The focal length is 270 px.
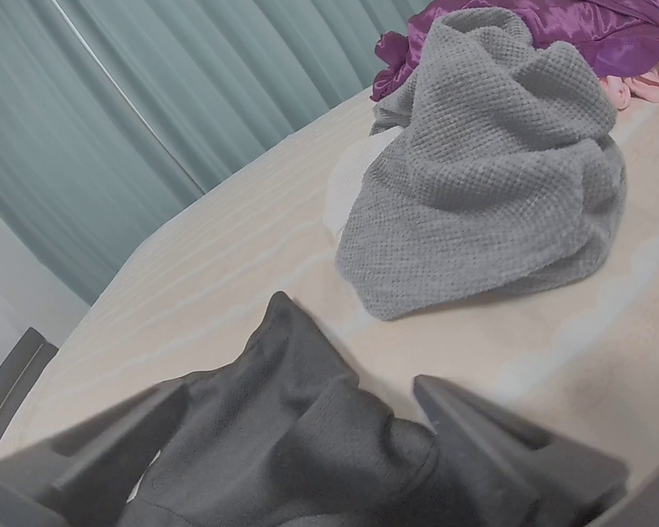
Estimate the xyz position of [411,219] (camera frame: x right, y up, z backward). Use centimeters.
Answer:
(4.2, 2.2, -13.8)

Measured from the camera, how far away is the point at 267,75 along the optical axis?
1.048 metres

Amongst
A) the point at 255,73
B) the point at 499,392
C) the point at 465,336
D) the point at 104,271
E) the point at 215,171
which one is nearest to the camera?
the point at 499,392

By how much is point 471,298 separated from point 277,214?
0.288 metres

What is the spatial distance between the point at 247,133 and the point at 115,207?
0.937m

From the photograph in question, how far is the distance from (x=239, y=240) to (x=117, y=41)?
1.409m

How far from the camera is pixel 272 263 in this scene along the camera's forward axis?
0.890 feet

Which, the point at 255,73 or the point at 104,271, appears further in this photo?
the point at 104,271

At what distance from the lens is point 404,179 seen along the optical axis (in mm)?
142

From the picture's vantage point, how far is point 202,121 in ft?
3.687

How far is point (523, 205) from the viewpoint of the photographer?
3.91 inches

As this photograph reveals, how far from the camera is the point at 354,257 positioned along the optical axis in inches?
6.49

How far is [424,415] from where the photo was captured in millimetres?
106

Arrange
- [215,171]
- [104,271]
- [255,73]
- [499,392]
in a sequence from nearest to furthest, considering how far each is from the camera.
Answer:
[499,392]
[255,73]
[215,171]
[104,271]

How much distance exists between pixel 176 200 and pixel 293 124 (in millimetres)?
752

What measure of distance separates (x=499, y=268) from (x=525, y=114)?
71 millimetres

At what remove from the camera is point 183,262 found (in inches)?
17.70

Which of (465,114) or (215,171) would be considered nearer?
(465,114)

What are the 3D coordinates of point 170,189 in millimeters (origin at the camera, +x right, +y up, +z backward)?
(-849, 394, -1289)

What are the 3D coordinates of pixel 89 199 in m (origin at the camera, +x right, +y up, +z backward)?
(-1.440, 0.377, -1.250)

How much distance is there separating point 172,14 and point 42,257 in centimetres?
197.0

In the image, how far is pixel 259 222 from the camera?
15.35 inches
